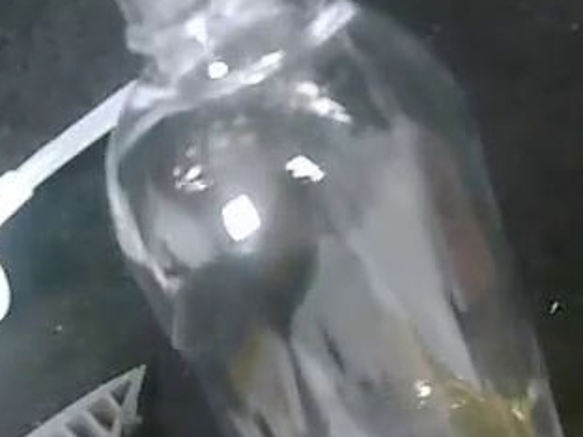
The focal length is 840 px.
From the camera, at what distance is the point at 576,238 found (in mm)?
146

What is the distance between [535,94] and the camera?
0.138 metres

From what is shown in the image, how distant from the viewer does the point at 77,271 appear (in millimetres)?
143

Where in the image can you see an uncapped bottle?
(326, 307)

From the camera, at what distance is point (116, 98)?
133 millimetres

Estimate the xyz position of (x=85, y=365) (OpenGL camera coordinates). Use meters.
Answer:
(-0.037, -0.026, -0.149)

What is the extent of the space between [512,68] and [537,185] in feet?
0.066

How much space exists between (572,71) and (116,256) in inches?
3.13

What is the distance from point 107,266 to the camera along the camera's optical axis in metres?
0.143

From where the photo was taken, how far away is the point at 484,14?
133 mm

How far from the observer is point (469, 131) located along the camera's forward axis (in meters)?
0.138

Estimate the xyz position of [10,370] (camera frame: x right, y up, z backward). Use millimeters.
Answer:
(-50, -27, -149)

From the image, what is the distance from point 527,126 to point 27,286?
3.45 inches

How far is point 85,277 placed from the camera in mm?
143

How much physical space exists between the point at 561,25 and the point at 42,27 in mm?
79
